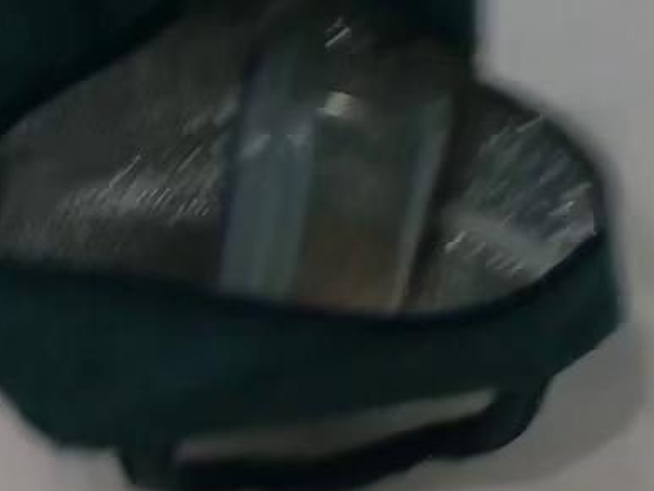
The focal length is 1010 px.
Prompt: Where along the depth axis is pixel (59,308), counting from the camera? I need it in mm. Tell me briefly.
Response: The range from the camera to pixel (59,308) is 267mm.

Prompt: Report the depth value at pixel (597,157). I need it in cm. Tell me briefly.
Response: The camera sees pixel (597,157) at a depth of 48.4cm.

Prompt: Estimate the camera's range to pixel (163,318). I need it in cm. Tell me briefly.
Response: Seen from the camera, pixel (163,318) lies at a depth of 26.5cm.

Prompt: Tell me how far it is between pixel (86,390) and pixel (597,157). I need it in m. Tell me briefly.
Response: Going straight from pixel (86,390) to pixel (597,157) covers 0.296m.

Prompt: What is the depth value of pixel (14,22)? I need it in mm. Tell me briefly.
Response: The range from the camera to pixel (14,22) is 246mm.

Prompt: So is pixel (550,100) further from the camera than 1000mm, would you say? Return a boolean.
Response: false

